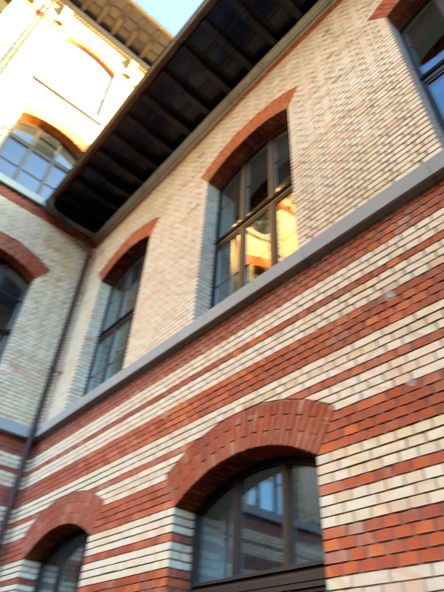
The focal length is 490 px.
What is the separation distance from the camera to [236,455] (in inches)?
167

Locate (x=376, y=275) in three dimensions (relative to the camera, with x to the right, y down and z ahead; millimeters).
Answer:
(1230, -118, 3896)

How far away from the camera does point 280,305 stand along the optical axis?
15.4ft

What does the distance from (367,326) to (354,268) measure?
2.03ft

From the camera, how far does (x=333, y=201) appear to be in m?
4.79

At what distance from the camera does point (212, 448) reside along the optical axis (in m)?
4.43

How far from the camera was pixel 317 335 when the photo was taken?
4109 mm

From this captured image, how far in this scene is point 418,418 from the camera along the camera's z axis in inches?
120

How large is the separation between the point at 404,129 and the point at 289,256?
1548mm

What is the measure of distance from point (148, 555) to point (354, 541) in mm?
2158

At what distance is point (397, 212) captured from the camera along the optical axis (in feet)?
13.2

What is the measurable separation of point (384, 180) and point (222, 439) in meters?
2.71

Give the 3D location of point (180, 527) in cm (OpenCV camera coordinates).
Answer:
(-37, 217, 452)

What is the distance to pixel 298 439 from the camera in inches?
146

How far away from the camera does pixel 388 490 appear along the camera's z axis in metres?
2.97

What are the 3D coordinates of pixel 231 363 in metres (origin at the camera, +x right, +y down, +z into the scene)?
(0.10, 0.71, 4.82)
